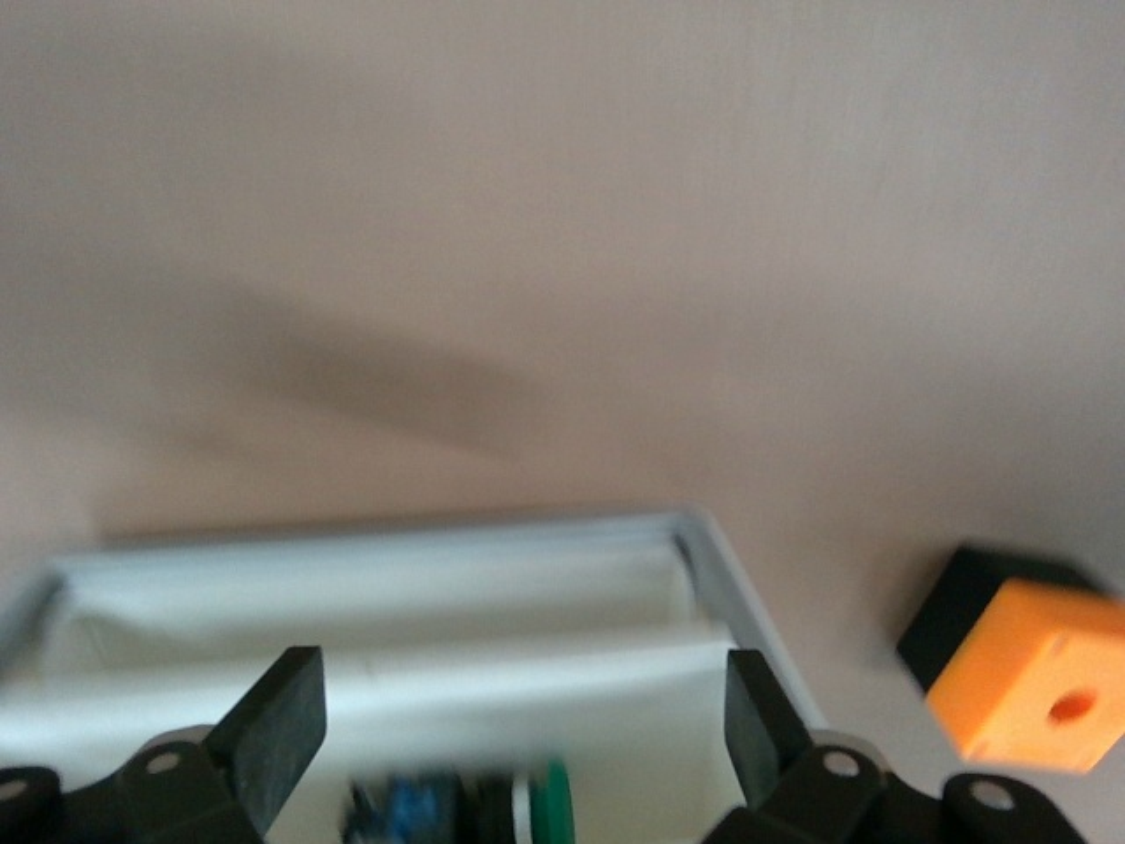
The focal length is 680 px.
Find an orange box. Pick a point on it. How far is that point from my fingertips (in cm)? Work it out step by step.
Where the fingertips would meet: pixel (525, 687), depth ~ 16.4 cm
Orange box: pixel (1029, 693), depth ~ 29.3 cm
Ahead = object depth - fingertip depth = 29.3 - 16.4 = 12.9 cm
Right of the fingertips ~ 21.1 cm
Down from the fingertips ~ 5.2 cm
Distance = sqrt(ahead**2 + right**2 + down**2) = sqrt(12.9**2 + 21.1**2 + 5.2**2) = 25.3 cm
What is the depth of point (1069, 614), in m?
0.294
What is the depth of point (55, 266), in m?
0.236
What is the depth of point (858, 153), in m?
0.244
